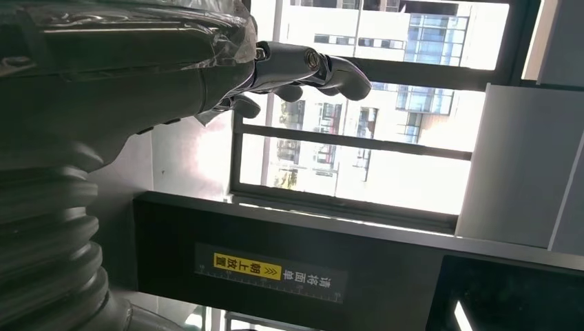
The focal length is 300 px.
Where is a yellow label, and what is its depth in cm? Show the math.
Position in the image: (232, 263)
Opposite edges: (213, 260), (281, 273)
Apparent size = sqrt((281 - 213)^2 + (273 - 260)^2) = 69 px
True size: about 8.3 cm
Distance = focal length * true size / apparent size = 300 * 8.3 / 69 = 36.1 cm
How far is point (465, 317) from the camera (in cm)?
31.4
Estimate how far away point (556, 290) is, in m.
0.293
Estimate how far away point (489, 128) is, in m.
1.620
